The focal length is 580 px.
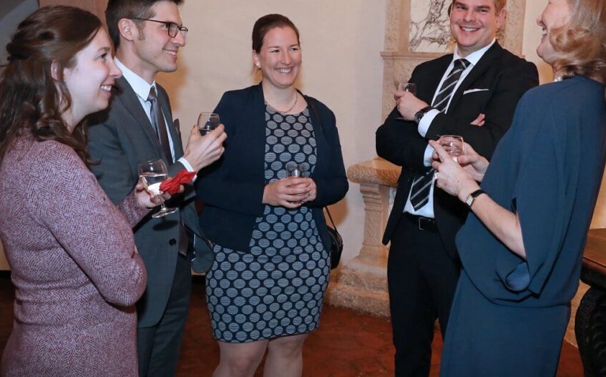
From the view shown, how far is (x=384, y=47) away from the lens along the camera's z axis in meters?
4.52

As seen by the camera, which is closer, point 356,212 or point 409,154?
point 409,154

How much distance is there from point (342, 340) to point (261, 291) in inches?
65.4

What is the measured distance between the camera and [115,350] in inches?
64.7

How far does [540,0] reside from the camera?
3.98 metres

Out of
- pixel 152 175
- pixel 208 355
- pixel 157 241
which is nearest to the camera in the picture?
pixel 152 175

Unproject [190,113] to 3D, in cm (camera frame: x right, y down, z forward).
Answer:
(-96, -65, 500)

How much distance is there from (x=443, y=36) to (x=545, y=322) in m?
3.21

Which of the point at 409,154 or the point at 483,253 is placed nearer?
the point at 483,253

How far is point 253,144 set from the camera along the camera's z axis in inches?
96.9

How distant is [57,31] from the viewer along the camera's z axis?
159 cm

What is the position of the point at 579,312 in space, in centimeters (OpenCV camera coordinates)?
(125, 56, 258)

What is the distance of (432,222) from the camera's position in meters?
2.30

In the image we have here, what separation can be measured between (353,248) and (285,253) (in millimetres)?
2458

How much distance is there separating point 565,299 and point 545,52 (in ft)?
2.33

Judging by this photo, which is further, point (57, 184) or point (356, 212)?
point (356, 212)

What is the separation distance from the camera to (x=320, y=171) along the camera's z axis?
2.55 meters

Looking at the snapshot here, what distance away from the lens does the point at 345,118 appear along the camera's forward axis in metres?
4.75

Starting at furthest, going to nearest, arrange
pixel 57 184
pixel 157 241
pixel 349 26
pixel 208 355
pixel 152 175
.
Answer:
pixel 349 26, pixel 208 355, pixel 157 241, pixel 152 175, pixel 57 184

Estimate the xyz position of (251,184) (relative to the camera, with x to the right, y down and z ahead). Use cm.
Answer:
(-21, -2, 242)

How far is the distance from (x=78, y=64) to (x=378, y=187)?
3.09 meters

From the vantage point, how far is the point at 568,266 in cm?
158

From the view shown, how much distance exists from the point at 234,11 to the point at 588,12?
370 cm
